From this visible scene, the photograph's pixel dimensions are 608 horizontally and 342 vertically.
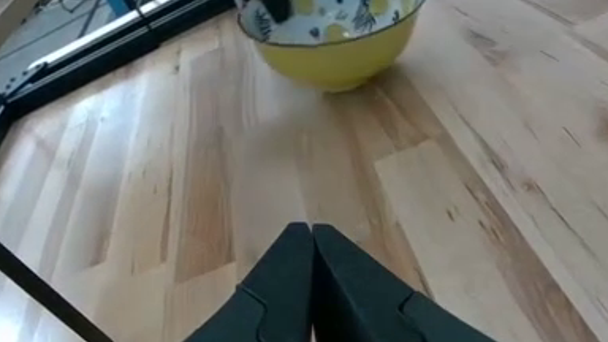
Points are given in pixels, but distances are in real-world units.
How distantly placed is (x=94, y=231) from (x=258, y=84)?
0.561ft

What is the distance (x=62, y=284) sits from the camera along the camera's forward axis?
320 mm

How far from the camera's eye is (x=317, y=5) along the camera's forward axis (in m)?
0.387

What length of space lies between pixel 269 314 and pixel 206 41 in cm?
50.6

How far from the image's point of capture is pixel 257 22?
1.190 feet

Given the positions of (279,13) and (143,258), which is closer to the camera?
(143,258)

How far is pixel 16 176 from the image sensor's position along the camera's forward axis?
1.530 ft

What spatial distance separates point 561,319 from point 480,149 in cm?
10.1

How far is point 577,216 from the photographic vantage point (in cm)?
22.1

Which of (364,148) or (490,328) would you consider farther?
(364,148)

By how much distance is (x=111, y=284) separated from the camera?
0.991ft

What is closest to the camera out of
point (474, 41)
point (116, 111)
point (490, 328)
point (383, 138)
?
point (490, 328)

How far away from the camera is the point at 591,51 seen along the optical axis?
292mm

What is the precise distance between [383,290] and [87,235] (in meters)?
0.321

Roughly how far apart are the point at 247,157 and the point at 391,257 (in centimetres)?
14.1

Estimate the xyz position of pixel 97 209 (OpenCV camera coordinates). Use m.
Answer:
(-0.153, 0.029, 0.370)

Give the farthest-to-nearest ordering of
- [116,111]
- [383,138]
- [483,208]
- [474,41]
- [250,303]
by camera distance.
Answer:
[116,111]
[474,41]
[383,138]
[483,208]
[250,303]

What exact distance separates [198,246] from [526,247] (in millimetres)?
174

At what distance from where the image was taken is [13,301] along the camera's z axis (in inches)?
12.91

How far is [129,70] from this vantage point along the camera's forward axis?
1.850 feet

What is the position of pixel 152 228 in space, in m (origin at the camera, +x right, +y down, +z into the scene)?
(-0.098, 0.037, 0.328)

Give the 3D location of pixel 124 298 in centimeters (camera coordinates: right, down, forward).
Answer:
(-10.3, 7.3, 28.8)

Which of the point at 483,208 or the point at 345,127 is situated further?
the point at 345,127
